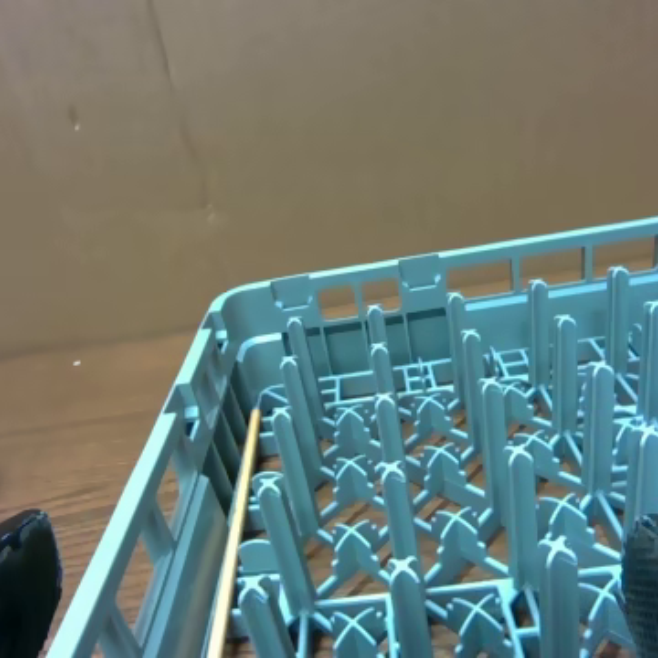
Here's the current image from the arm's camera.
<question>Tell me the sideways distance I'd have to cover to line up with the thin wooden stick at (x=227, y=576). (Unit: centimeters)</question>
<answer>About 5.7 centimeters left, I think.</answer>
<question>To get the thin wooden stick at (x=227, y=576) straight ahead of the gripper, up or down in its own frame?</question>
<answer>Move the gripper down.</answer>
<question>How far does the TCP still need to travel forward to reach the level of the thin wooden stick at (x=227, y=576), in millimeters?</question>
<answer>Around 146 millimeters to go.</answer>
